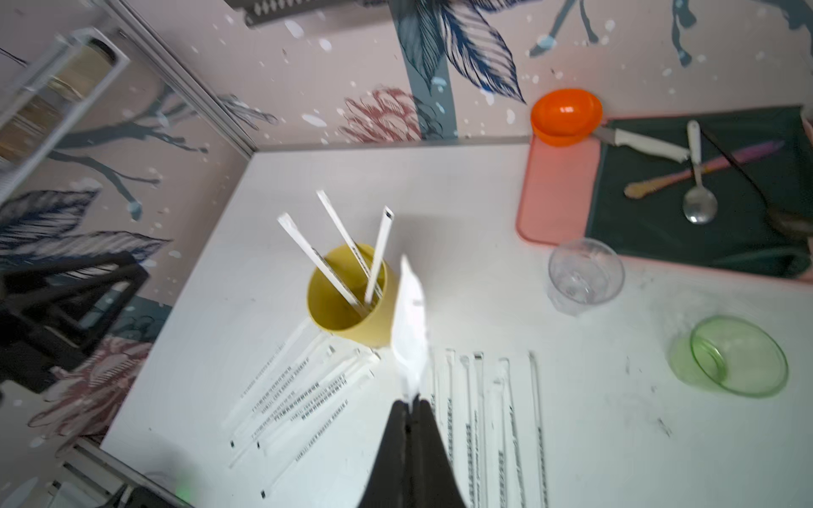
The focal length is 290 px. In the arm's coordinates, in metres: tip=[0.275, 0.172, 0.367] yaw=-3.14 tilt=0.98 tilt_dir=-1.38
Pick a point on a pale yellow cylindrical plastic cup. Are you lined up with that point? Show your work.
Pale yellow cylindrical plastic cup: pixel (334, 316)
Where the gripper would land if it went straight down: (477, 415)
Error right in the picture ~ -0.185 m
Error up in the picture ~ 0.116 m
Picture right, in the arm's axes = (cos(yaw), sin(yaw)) = (cos(-3.14), sin(-3.14)) = (-1.000, -0.002)
Picture up, in the arm's axes = (-sin(yaw), cos(yaw)) = (0.002, -1.000)
Move = error right * picture right + error up * picture up = -0.185 * (-1.000, -0.002) + 0.116 * (0.002, -1.000) = (0.185, -0.116) m
Target = tip + move = (0.275, 0.172) + (0.185, -0.116) = (0.460, 0.056) m
Length of the move = sqrt(0.185**2 + (-0.116)**2) = 0.218 m
Lined up (within 0.02 m)? 0.218 >= 0.02, so no
